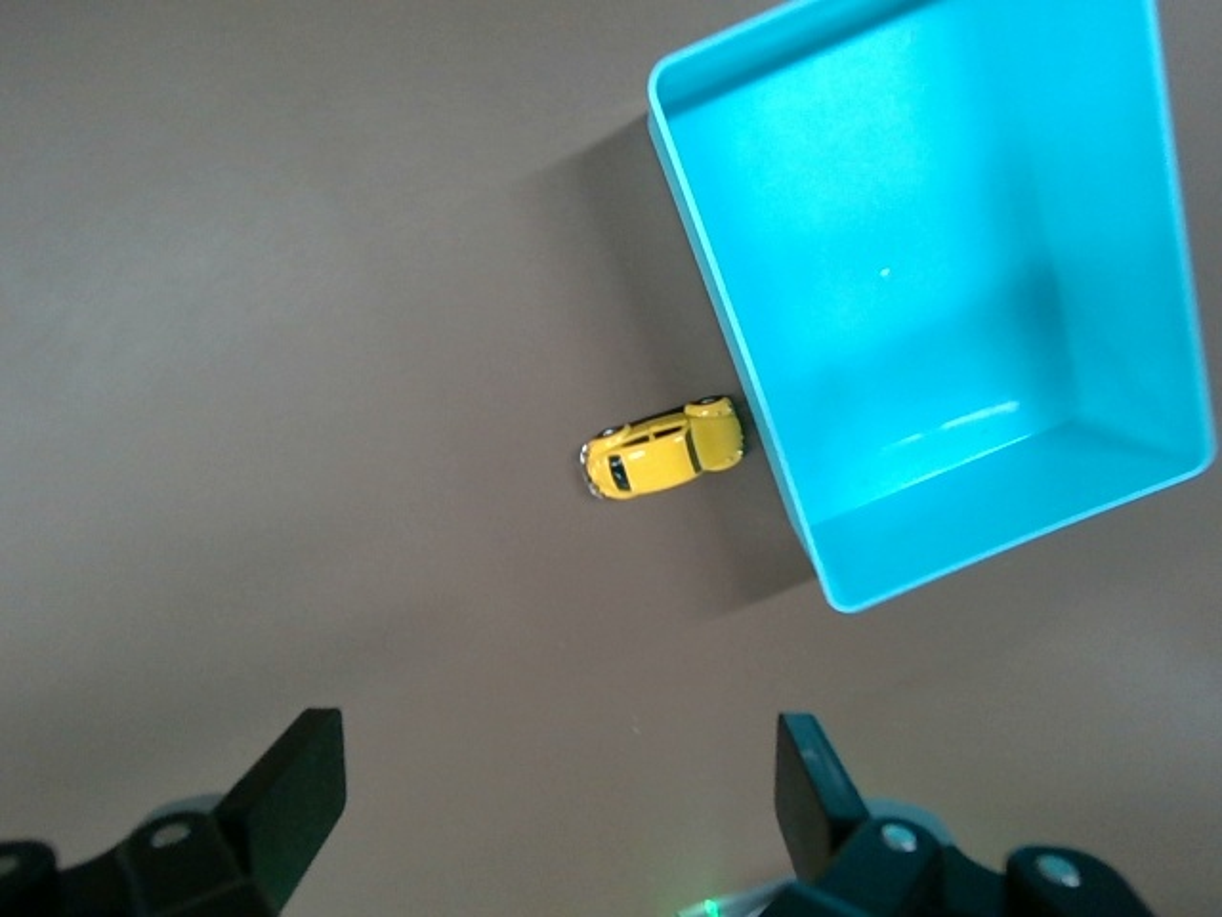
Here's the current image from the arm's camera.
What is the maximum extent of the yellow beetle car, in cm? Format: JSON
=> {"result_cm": 10.7}
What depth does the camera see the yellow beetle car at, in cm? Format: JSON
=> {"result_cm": 47.6}
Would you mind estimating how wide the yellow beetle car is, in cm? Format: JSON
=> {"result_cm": 4.8}
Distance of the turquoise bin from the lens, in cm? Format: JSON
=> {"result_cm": 47.5}
